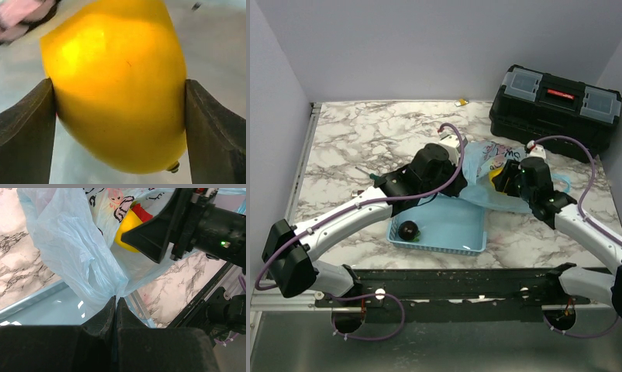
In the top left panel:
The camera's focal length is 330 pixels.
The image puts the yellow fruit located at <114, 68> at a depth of 0.122 m.
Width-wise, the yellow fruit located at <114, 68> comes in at 0.055 m.
